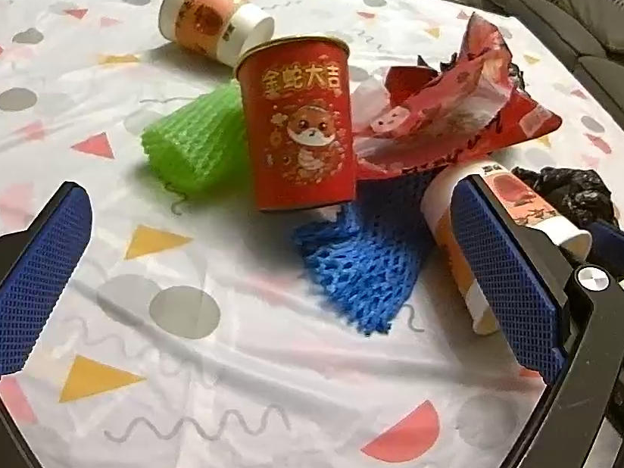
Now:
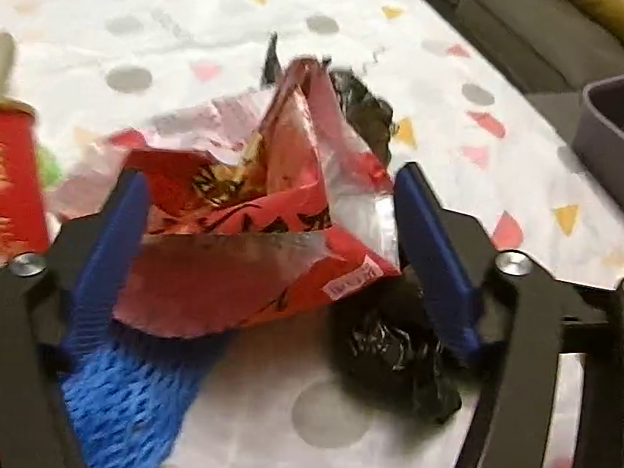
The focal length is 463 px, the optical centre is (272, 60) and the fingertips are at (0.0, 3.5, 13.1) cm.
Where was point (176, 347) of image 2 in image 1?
[413, 232]
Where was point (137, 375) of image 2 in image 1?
[392, 242]
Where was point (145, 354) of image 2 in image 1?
[395, 232]
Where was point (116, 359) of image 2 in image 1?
[377, 231]
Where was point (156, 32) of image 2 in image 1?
[363, 46]
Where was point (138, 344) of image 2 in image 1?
[391, 226]
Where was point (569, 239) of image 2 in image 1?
out of view
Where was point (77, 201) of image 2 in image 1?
[358, 113]
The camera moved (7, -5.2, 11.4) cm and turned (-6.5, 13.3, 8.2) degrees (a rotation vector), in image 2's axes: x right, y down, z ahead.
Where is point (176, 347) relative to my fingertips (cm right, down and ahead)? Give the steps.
In image 1: (413, 232)
Lens distortion: too large to triangulate
Estimated depth: about 15.3 cm
Right of the camera: about -3.7 cm
Down from the camera: about 11.3 cm
Offset = (right, down, depth) - fingertips = (-3.7, 11.3, 15.3) - (0.0, 3.5, 13.1) = (-3.7, 7.8, 2.2) cm
Is that point where the fingertips would close? no
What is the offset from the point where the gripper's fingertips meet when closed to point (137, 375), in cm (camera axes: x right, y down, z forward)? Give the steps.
In image 1: (392, 242)
Lens distortion: too large to triangulate
Estimated depth: about 13.7 cm
Right of the camera: about -5.0 cm
Down from the camera: about 11.7 cm
Offset = (right, down, depth) - fingertips = (-5.0, 11.7, 13.7) - (0.0, 3.5, 13.1) = (-5.0, 8.2, 0.6) cm
Is that point where the fingertips would close? no
